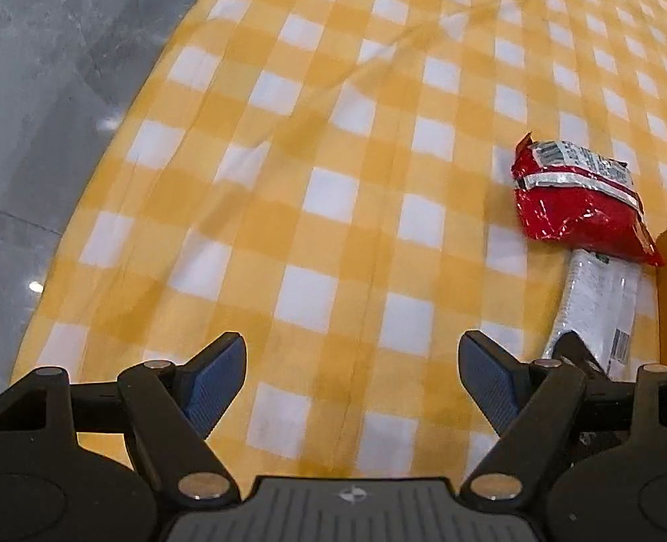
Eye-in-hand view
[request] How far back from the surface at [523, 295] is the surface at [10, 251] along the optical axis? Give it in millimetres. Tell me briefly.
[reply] 335 mm farther.
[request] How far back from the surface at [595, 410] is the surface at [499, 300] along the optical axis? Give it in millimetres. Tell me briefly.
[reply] 182 mm farther.
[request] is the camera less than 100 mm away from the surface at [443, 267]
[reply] no
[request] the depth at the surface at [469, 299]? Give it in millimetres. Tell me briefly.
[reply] The camera is 264 mm from the surface at [469, 299].
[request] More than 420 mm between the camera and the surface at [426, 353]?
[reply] no
